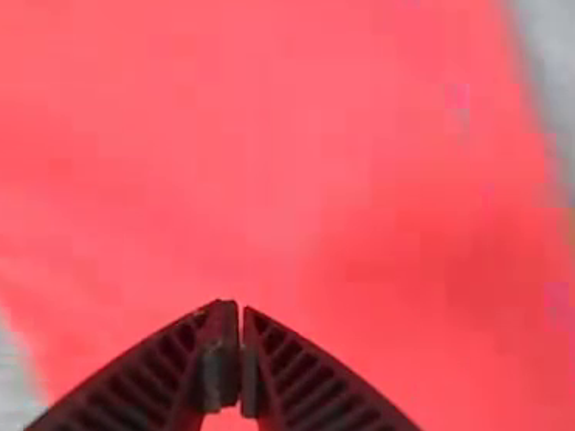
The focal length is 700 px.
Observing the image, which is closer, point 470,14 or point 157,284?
point 470,14

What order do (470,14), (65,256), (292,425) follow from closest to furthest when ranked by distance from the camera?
(292,425) → (470,14) → (65,256)

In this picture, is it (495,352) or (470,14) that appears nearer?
(470,14)

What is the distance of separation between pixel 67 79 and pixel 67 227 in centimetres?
3.8

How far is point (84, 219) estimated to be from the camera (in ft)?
0.570

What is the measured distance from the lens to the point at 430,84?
16.0cm

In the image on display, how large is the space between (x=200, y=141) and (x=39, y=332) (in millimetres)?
71

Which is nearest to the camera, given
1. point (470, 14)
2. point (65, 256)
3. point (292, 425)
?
point (292, 425)

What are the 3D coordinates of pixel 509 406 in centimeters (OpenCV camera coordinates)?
(6.3, 5.4, 20.0)

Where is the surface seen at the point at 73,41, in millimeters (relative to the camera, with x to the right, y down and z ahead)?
(-48, -39, 155)

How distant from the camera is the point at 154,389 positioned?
0.107 metres

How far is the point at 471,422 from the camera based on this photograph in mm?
202

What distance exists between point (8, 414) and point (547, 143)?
0.163 meters

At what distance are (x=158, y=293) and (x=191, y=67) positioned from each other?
0.200 feet

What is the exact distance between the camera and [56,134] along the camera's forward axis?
16.5 cm

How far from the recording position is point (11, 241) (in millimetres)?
176

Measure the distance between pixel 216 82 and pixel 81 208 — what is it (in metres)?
0.047

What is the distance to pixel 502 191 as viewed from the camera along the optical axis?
17.1cm

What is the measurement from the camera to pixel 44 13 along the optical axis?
0.501ft

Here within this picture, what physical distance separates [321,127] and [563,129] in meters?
0.057

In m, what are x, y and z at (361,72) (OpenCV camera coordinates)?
(0.017, -0.033, 0.159)

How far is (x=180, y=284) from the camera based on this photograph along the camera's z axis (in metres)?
0.182
